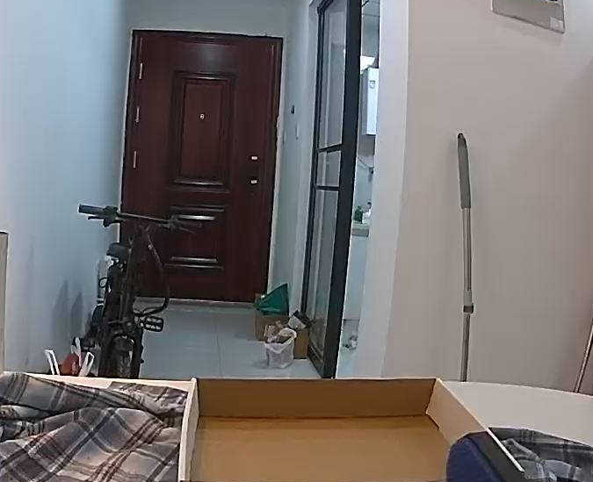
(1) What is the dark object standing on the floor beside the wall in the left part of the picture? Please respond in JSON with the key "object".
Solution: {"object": "bicycle"}
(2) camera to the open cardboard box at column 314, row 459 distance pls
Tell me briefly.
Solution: Depth: 1.4 feet.
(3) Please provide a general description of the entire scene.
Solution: The photograph shows the interior of a home, with a dark reddish-brown door at the end of a tiled passage and a bicycle parked along the left wall. In the foreground, a shallow, empty box rests between pieces of plaid fabric. A dark-framed glass door stands to the right of the passage, and a long pole with a grey handle leans against the wall further right.
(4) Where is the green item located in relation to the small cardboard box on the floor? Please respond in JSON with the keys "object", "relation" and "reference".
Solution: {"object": "green item", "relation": "on", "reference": "small cardboard box"}
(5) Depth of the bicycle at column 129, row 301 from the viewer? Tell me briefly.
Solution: It's 8.0 feet away.
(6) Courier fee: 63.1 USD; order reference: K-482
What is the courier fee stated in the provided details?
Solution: 63.1 USD
